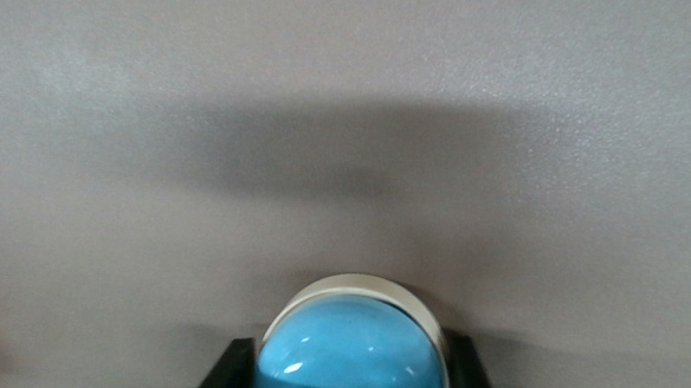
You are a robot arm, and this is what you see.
My fingers vs the bell at (356, 341): how far apart, left to right?
That's 0.4 cm to the right.
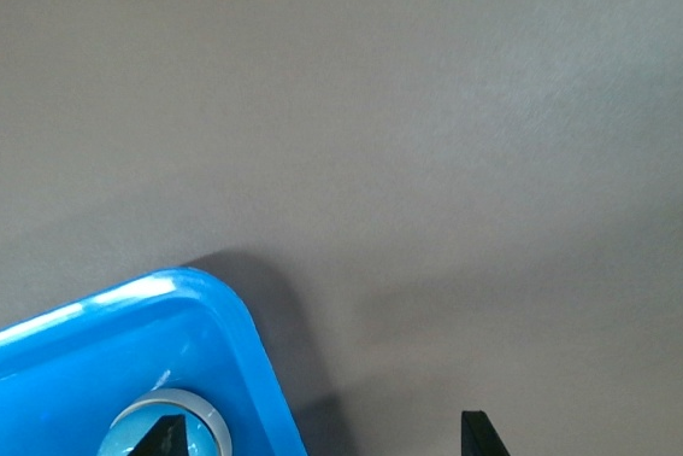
My fingers vs the bell at (207, 438): how far apart, left to right?
That's 6.1 cm to the left.
